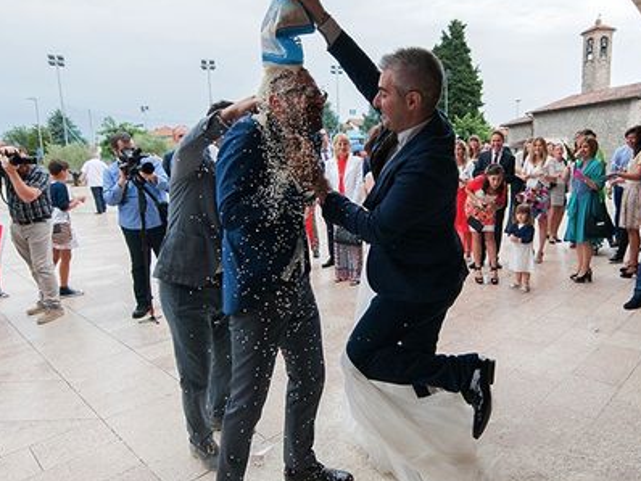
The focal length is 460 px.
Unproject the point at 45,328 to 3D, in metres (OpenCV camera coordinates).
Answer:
(-2.72, 0.89, 5.09)

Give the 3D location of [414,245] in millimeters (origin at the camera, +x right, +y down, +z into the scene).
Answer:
(380, 18, 1795)

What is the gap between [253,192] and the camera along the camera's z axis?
181cm

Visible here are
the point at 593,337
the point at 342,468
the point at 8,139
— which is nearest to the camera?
the point at 342,468

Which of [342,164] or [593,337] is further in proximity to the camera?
[342,164]

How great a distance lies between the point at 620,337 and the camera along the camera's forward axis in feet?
12.3

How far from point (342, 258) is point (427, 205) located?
169 inches

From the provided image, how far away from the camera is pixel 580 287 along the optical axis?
5.24 m

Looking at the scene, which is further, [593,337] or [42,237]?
[42,237]

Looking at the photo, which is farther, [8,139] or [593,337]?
[8,139]

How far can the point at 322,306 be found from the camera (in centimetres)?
506

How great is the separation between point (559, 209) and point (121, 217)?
6340 mm

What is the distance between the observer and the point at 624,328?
3.90 meters

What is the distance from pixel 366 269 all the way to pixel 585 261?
463 centimetres

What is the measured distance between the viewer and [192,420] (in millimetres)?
2559

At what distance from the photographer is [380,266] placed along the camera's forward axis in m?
1.89

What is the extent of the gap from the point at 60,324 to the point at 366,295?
402 cm

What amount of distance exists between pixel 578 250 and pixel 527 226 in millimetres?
1257

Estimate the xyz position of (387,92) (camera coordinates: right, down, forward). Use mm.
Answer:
(265, -570, 1755)

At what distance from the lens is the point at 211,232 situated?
8.09ft

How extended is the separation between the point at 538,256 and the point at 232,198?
19.8 ft

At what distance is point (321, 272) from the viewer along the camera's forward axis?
21.6 feet

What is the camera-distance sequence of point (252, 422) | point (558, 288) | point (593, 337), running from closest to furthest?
point (252, 422) → point (593, 337) → point (558, 288)
